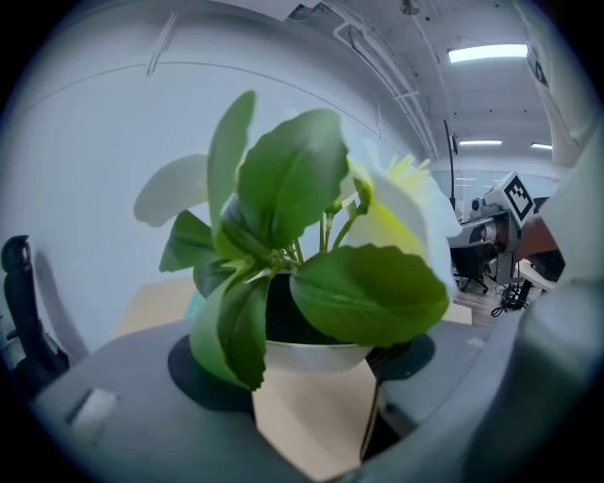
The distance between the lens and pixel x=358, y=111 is 1.315 m.
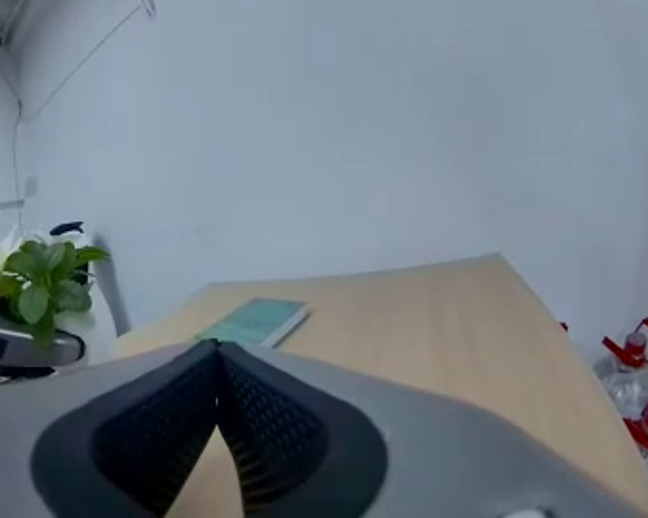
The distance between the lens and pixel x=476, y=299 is 0.625 m.
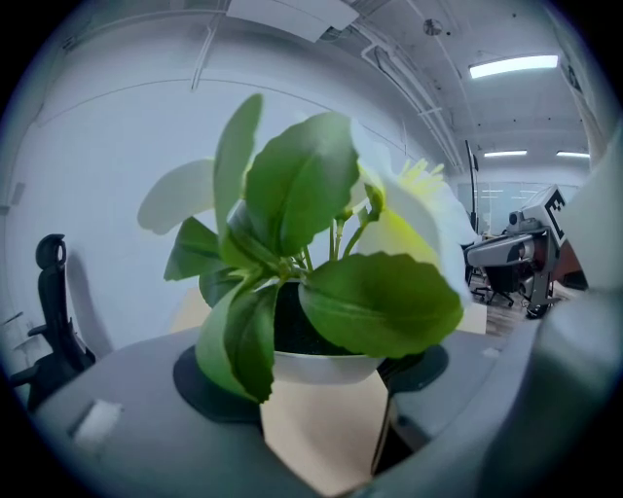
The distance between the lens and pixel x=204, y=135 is 0.609 m.
